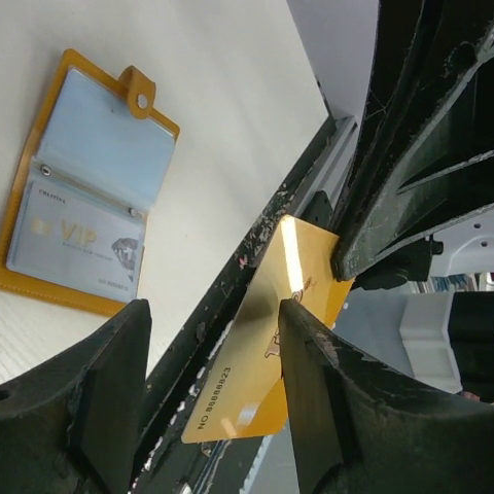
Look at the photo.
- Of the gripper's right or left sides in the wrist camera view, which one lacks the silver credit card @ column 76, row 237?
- Right
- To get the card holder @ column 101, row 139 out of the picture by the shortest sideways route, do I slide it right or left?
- Left
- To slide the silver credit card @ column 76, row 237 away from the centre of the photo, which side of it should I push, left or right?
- Right
